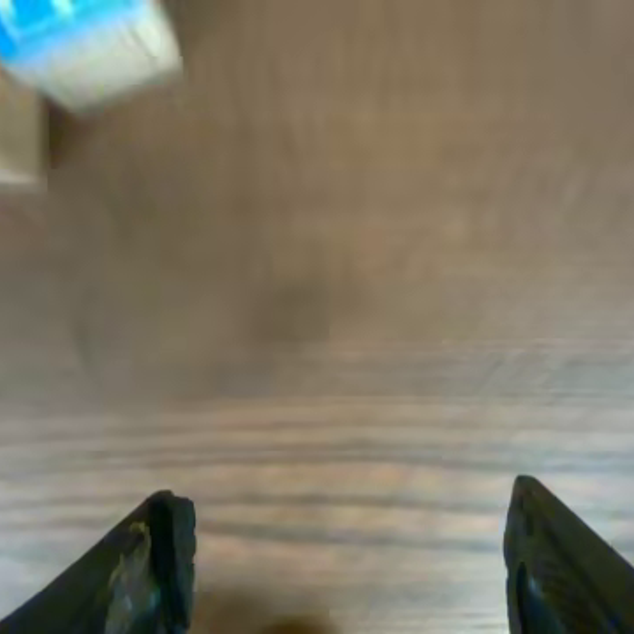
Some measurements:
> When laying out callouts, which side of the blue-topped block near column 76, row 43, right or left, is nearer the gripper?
Right
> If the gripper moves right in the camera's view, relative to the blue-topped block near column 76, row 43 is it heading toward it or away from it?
Away from it
